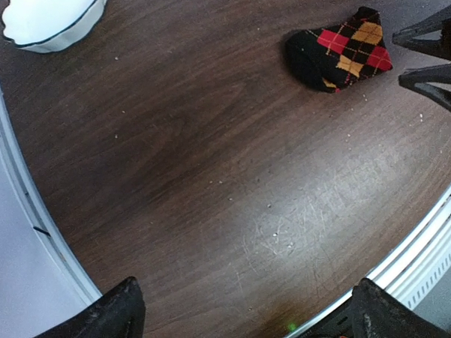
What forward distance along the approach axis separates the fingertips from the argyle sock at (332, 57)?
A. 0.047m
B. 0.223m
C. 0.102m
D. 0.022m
B
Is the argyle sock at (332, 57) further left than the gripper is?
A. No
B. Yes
A
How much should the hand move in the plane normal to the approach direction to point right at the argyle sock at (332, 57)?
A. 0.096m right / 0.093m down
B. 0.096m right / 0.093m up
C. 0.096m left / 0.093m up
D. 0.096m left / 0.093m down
B
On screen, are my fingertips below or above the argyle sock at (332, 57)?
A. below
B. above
A
